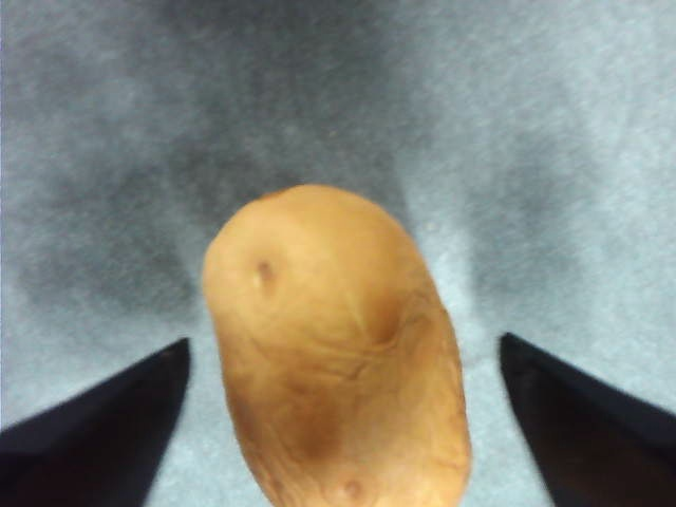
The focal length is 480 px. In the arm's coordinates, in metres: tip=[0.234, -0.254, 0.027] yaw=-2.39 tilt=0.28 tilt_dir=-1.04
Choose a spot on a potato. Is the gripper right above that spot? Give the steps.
Potato: pixel (339, 349)
Going straight down, the gripper lands at: (345, 350)
Offset right in the picture: about -0.003 m
Offset up in the picture: about 0.010 m
Picture right, in the arm's axes = (cos(yaw), sin(yaw)) = (cos(-2.39), sin(-2.39)) = (-0.731, -0.683)
Picture up, in the arm's axes = (-sin(yaw), cos(yaw)) = (0.683, -0.731)
Move = offset right * picture right + offset up * picture up = -0.003 * (-0.731, -0.683) + 0.010 * (0.683, -0.731) = (0.009, -0.005) m
Goal = tip + move = (0.234, -0.254) + (0.009, -0.005) = (0.243, -0.259) m
Length of the move = sqrt(0.009^2 + (-0.005)^2) = 0.010 m
Lined up (within 0.02 m)? 0.010 < 0.02, so yes
